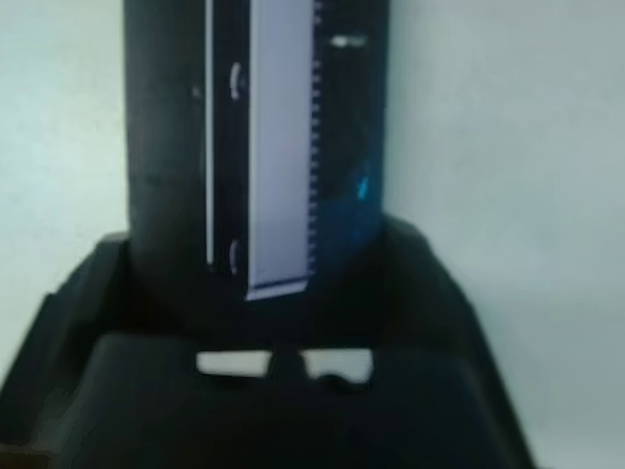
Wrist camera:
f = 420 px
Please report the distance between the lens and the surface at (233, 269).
9.0 cm
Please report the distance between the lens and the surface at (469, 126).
11.1 cm
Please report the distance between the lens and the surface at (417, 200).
11.0 cm
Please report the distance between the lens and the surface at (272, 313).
9.2 cm
